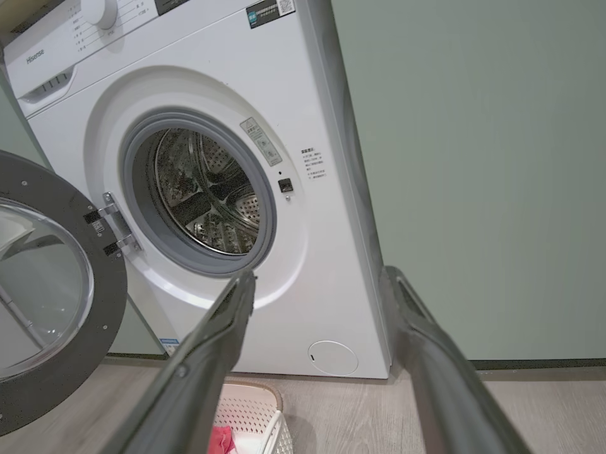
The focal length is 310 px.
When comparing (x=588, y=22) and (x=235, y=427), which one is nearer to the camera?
(x=588, y=22)

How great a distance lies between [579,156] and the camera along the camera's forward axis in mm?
373

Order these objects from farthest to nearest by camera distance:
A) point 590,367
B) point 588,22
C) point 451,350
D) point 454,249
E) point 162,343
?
point 162,343, point 590,367, point 454,249, point 588,22, point 451,350

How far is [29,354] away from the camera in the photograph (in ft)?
1.683

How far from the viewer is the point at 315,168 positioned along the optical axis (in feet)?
1.559

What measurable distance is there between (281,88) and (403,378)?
0.634 meters

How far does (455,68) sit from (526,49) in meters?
0.079

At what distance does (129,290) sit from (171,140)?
1.267 feet

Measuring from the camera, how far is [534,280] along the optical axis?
1.522ft

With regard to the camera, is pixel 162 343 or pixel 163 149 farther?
pixel 162 343

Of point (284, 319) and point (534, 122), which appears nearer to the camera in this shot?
point (534, 122)

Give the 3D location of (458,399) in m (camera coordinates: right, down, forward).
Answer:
(0.031, 0.035, 0.060)

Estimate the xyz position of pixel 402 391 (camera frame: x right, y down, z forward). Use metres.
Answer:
(0.213, 0.352, 0.647)

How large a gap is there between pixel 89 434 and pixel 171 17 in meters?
0.978

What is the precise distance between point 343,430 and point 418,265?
0.375 metres

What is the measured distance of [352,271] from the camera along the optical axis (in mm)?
544

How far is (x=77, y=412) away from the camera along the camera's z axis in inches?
34.84

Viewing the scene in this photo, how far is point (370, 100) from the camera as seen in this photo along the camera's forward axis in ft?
1.355

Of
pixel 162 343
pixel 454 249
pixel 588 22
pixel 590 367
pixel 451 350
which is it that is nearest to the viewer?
pixel 451 350

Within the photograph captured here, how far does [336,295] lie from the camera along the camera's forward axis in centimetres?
58.2

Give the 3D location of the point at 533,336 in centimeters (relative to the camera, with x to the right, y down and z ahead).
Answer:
(39.9, 19.0, 51.0)

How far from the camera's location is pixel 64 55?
1.720 feet

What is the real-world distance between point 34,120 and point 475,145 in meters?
0.796
